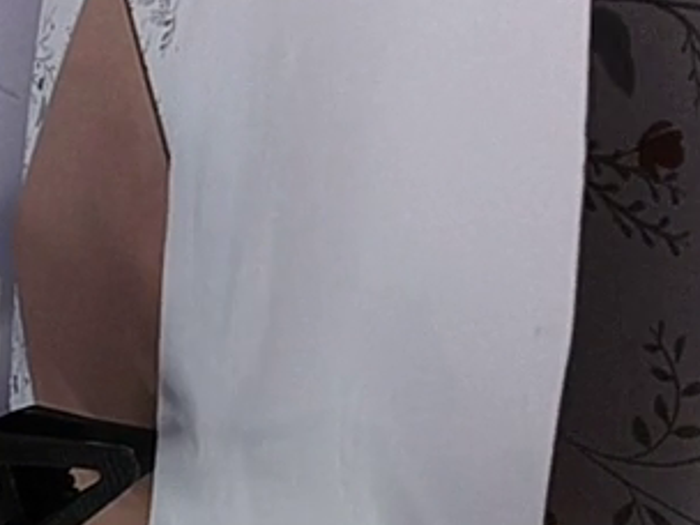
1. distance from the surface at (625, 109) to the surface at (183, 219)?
21.6 centimetres
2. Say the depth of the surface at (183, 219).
33.2 centimetres
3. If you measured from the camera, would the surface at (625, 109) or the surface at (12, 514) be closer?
the surface at (625, 109)
